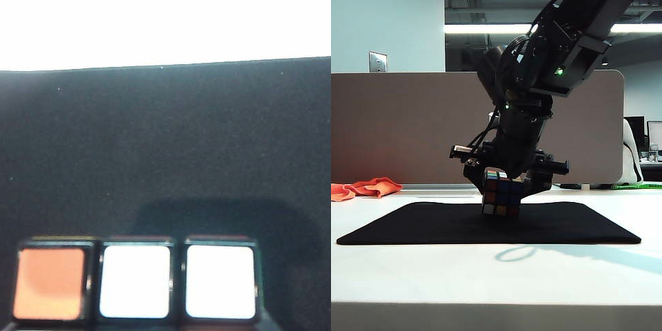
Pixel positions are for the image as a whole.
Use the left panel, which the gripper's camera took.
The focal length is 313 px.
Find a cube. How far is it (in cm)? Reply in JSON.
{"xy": [136, 279], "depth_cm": 8.7}
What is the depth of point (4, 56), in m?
0.22
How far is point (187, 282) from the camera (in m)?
0.09
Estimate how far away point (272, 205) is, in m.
0.14
